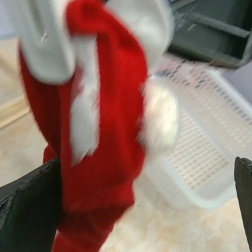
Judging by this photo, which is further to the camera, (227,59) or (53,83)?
(227,59)

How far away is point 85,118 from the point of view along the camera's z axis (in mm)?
88

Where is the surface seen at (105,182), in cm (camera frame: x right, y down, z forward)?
(-0.6, 1.8, 9.1)

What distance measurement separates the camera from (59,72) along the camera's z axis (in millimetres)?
90

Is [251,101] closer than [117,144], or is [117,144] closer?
[117,144]

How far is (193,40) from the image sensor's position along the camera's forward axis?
21.6 cm

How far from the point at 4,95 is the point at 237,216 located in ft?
1.546

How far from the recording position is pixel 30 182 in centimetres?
11.1

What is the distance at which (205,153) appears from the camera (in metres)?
0.574

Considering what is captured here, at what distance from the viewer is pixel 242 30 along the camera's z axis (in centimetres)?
21.5

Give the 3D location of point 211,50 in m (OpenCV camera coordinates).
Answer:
(0.067, -0.059, 0.219)

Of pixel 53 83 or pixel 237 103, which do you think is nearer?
pixel 53 83

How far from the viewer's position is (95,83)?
88 mm

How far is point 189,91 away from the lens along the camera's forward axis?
2.135ft

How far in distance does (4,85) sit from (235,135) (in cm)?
45.7

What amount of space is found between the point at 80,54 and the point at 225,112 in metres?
0.557

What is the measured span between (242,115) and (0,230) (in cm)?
56.0

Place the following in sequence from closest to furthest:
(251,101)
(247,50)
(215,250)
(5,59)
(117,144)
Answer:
(117,144) < (247,50) < (215,250) < (5,59) < (251,101)

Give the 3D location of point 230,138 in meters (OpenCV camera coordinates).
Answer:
(0.219, 0.026, 0.585)

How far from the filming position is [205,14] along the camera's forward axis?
0.214 metres

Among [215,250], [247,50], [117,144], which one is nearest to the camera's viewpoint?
[117,144]

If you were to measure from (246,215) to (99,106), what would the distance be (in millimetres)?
86

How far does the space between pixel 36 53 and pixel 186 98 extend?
587 millimetres
